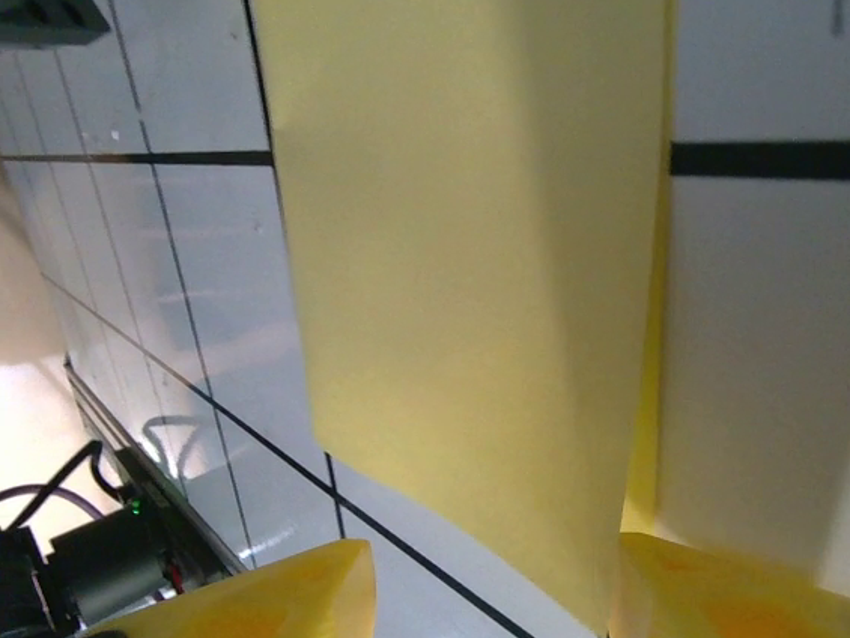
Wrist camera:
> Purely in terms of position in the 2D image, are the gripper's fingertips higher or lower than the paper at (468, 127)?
lower
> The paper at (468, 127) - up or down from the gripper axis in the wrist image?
up
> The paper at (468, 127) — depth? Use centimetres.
9.6 centimeters
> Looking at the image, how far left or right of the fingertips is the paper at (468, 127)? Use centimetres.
0.3 centimeters left
